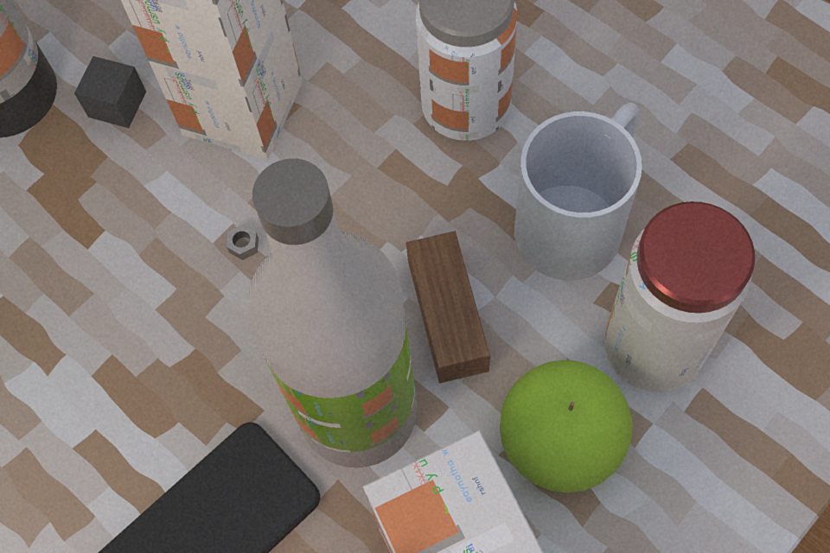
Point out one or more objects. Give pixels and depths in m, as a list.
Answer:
- bottle (330, 322): 0.506 m
- mug (577, 181): 0.761 m

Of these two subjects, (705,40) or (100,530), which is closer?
(100,530)

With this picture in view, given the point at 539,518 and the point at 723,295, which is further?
the point at 539,518

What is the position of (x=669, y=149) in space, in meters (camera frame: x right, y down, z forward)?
(0.177, -0.088, 0.780)

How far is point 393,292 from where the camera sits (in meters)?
0.536

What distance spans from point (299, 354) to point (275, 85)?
0.291 meters

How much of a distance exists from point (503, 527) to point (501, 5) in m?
0.314

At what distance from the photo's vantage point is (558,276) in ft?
2.428

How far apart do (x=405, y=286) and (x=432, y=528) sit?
0.751 ft

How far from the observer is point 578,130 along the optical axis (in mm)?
700

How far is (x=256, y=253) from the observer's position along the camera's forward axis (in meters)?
0.761

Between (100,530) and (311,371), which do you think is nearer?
(311,371)

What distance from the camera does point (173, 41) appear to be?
2.227 feet

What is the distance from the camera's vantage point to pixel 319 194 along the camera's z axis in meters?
0.438

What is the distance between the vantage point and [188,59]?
69.3cm

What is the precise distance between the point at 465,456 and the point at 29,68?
1.399ft

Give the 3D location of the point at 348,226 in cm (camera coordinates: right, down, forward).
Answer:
(-4.5, -3.4, 76.6)

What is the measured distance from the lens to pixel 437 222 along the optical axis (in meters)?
0.765
